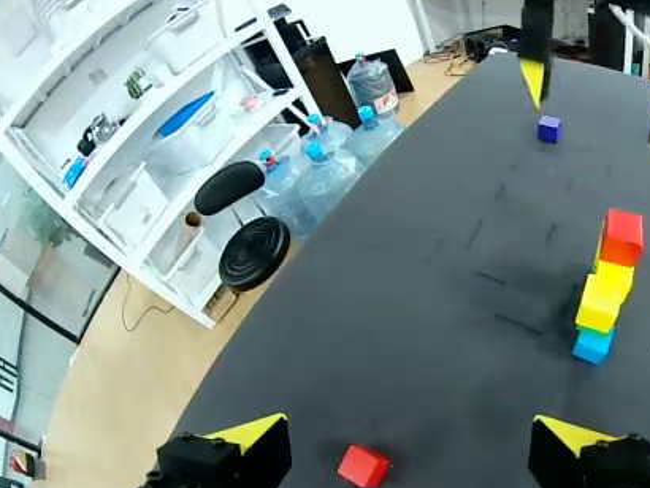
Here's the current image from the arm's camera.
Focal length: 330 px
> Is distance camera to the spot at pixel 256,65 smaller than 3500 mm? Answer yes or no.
Yes
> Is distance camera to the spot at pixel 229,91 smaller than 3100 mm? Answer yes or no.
Yes
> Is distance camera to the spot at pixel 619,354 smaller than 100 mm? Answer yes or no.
No
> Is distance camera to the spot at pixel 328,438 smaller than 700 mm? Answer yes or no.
Yes
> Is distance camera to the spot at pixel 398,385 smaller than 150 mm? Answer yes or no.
No
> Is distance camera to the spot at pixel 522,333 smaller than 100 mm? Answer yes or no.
No
